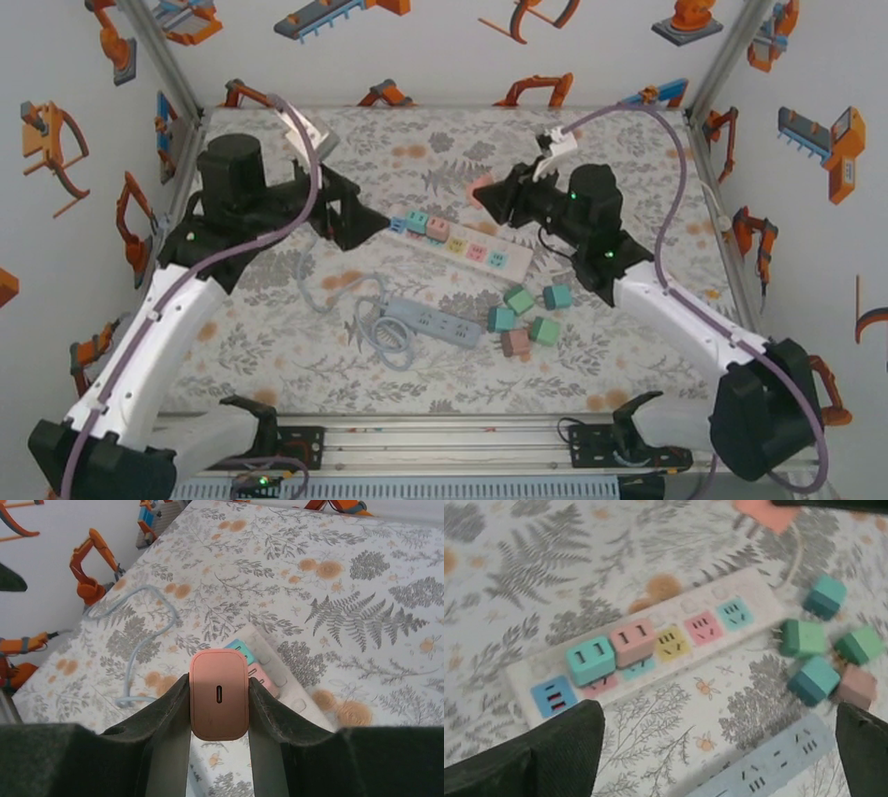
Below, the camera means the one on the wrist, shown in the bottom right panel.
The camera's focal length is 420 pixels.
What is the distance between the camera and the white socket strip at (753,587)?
49.6cm
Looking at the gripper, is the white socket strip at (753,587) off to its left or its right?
Right
